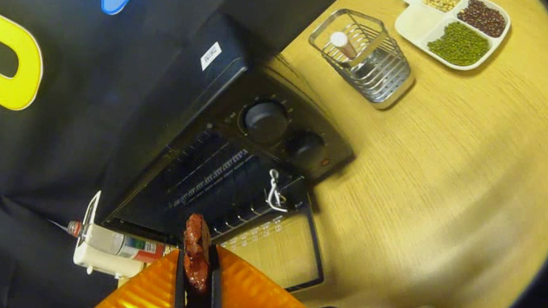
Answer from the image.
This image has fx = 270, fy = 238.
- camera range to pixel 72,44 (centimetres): 38.3
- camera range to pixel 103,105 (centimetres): 51.9
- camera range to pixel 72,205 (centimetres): 72.2
